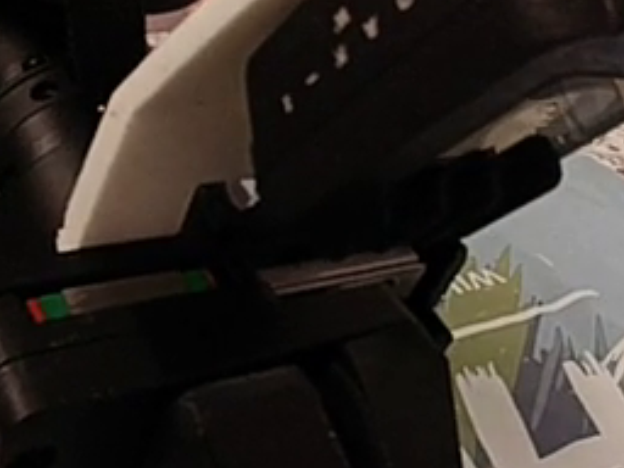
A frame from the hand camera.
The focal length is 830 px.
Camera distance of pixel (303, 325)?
12.3 cm
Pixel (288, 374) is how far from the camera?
11.5 cm
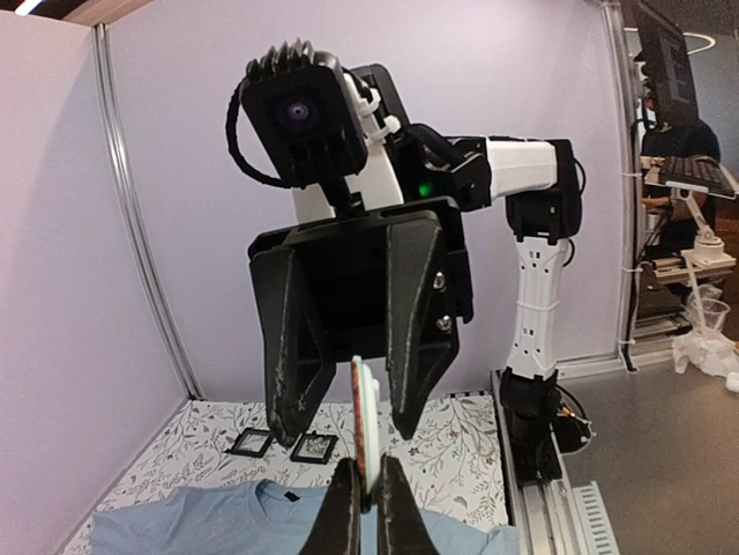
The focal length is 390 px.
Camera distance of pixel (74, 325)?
60.9 cm
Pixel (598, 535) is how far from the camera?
36.5 cm
